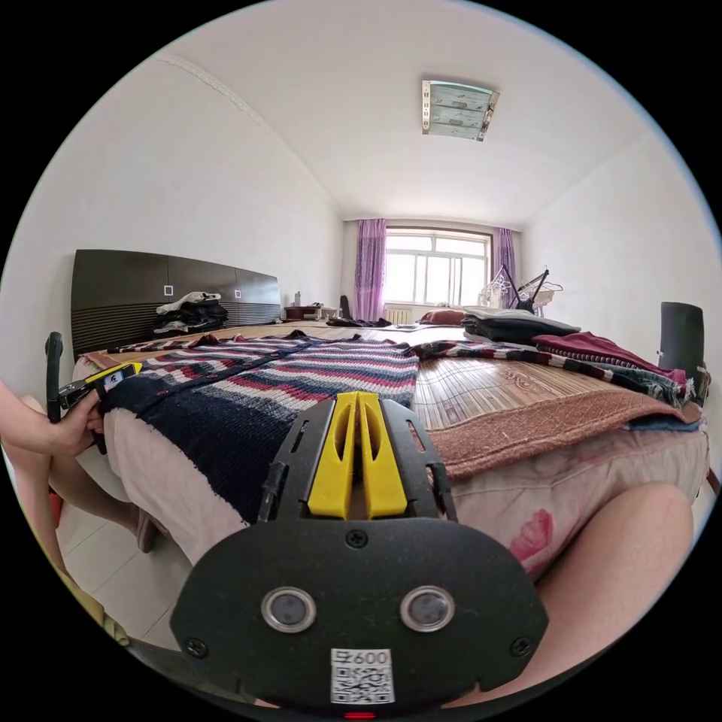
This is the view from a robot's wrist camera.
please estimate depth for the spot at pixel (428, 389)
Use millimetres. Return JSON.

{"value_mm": 280}

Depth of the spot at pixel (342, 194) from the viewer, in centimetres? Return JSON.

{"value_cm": 308.1}

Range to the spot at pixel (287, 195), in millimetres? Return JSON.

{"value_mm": 2154}

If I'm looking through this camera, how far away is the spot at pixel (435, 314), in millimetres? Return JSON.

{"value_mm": 1637}

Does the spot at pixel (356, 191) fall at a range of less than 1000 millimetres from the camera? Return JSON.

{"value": false}

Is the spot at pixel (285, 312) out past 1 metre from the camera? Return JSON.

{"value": true}

